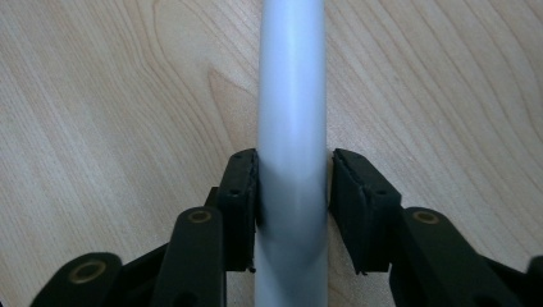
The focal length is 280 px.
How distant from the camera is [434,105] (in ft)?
0.360

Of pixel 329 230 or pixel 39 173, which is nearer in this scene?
pixel 329 230

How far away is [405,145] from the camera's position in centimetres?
11.0

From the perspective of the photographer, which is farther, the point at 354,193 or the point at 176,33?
the point at 176,33

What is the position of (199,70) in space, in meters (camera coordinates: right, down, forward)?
(-0.030, -0.035, 0.118)

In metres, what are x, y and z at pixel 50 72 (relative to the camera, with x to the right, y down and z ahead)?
(-0.098, -0.036, 0.123)

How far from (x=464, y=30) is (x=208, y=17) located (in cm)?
10.5

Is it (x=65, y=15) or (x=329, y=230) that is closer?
(x=329, y=230)

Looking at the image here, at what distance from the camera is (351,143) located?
0.111 m

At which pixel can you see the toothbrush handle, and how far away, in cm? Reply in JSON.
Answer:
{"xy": [291, 128], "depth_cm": 8.6}

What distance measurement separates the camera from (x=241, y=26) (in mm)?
118

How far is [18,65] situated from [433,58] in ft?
0.587

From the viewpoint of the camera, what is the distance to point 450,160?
10.8 centimetres

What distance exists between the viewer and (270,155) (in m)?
0.088

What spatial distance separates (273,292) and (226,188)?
0.124ft

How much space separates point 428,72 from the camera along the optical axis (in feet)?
0.364

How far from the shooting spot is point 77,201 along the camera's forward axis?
117 millimetres

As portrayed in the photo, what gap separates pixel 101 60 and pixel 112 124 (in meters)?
0.029
